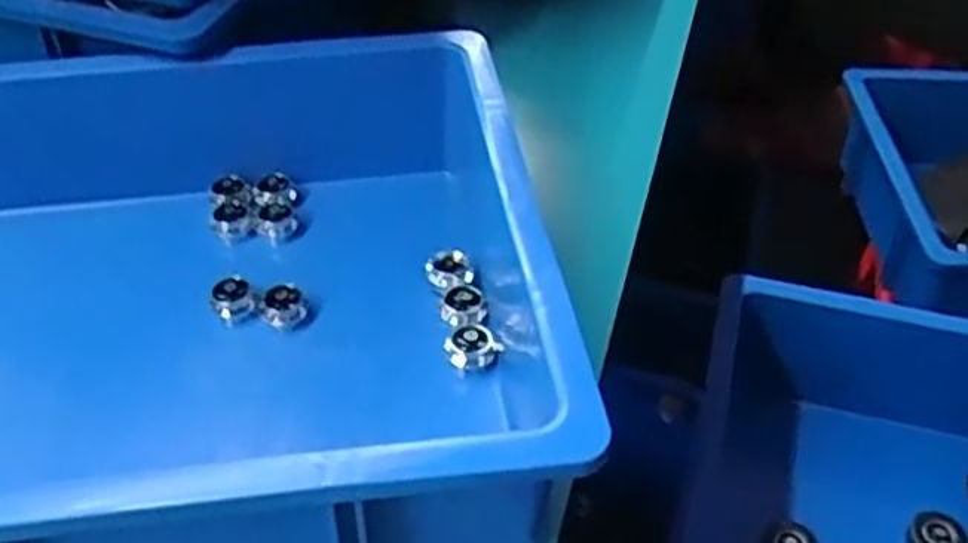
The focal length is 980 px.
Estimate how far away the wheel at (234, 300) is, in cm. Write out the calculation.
Endpoints: (220, 279), (247, 318)
Real size: about 2.5 cm
Size in pixels = sqrt((247 - 220)^2 + (318 - 279)^2) = 47 px
Depth = focal length * real size / size in pixels = 980 * 2.5 / 47 = 52.1 cm
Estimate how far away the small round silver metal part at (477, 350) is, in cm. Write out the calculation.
Endpoints: (443, 347), (504, 347)
Real size: about 3.1 cm
Size in pixels = 504 - 443 = 61 px
Depth = focal length * real size / size in pixels = 980 * 3.1 / 61 = 49.8 cm
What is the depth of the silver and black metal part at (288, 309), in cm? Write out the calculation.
Endpoints: (261, 306), (309, 306)
Real size: about 2.5 cm
Size in pixels = 309 - 261 = 48 px
Depth = focal length * real size / size in pixels = 980 * 2.5 / 48 = 51.0 cm
